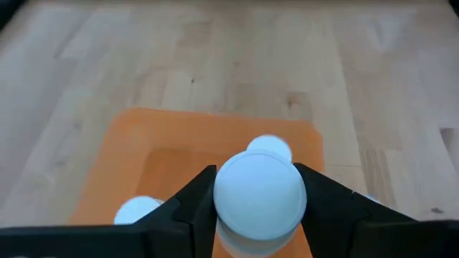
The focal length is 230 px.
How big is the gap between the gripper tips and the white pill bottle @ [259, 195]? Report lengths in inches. Looks like 1.0 in.
